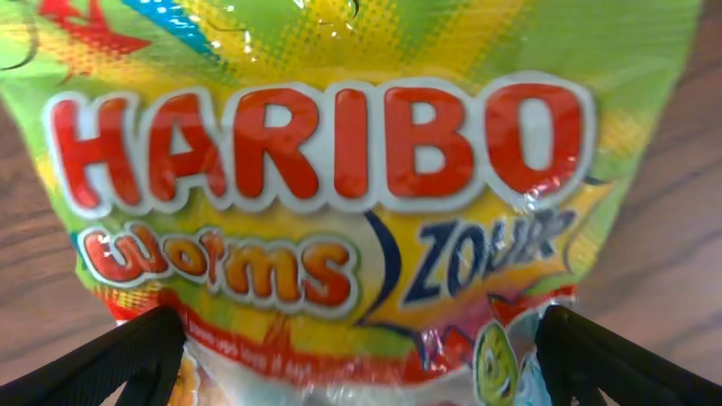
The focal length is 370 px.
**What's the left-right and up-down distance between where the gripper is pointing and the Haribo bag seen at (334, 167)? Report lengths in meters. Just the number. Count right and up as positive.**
-0.004, +0.049

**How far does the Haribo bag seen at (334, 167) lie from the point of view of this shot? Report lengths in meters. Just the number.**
0.066

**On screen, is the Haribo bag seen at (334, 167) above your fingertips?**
yes

